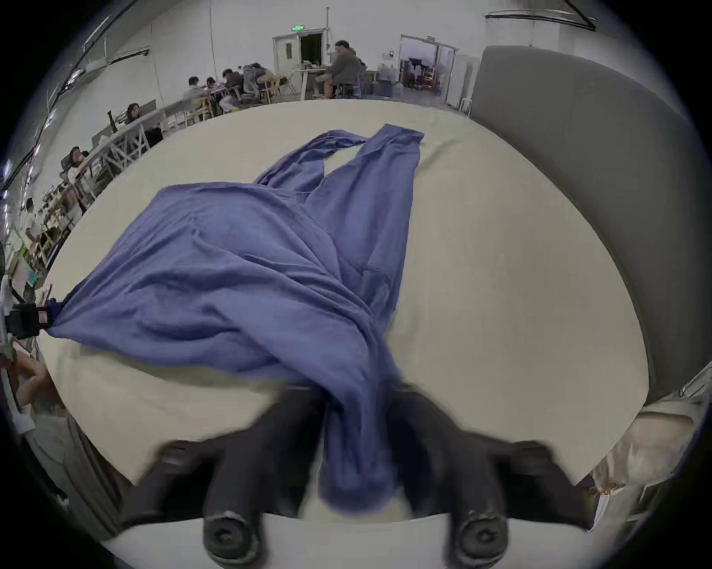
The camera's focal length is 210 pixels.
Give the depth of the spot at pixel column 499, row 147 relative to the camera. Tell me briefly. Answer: The camera is 52.0 cm from the spot at pixel column 499, row 147.
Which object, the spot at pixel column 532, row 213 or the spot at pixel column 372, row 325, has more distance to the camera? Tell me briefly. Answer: The spot at pixel column 532, row 213 is farther.
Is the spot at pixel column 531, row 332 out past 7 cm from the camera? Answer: yes
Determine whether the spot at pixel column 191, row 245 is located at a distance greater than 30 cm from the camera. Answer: no
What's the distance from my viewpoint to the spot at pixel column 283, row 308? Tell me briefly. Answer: I'd estimate 20.7 cm.
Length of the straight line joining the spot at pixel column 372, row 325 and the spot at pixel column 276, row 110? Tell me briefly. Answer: My estimate is 102.1 cm.
